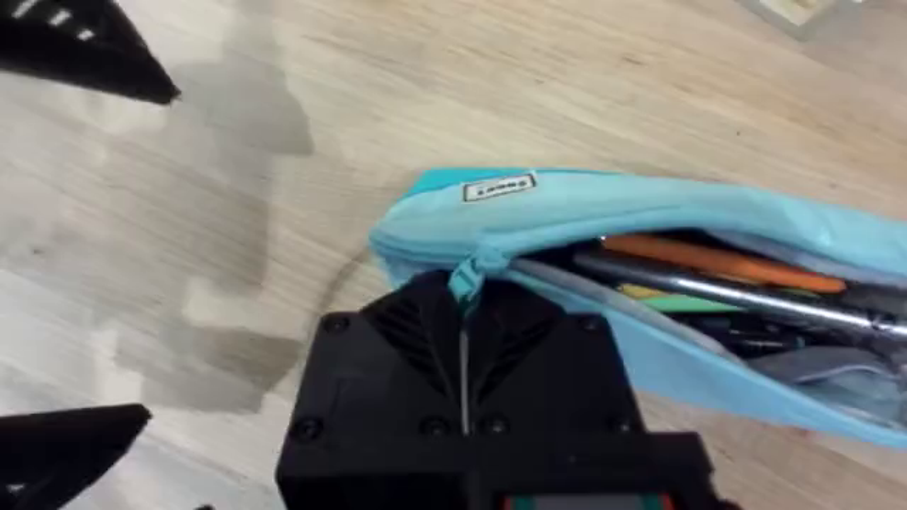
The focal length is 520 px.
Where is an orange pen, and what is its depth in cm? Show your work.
Location: (709, 262)
Edges: (602, 240), (844, 288)
Span in the image = √((844 - 602)² + (288 - 240)²) = 247 px
Real span ≈ 10.5 cm
Distance = focal length × real span / span in the image = 520 × 10.5 / 247 = 22.1 cm
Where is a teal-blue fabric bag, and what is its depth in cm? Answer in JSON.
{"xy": [622, 225], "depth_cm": 19.3}
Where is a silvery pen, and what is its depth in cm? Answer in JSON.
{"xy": [737, 295], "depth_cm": 22.4}
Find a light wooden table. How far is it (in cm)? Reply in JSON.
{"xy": [468, 85], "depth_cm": 27.7}
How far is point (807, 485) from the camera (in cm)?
26.0
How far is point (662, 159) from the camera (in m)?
0.270
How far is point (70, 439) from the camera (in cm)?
13.8
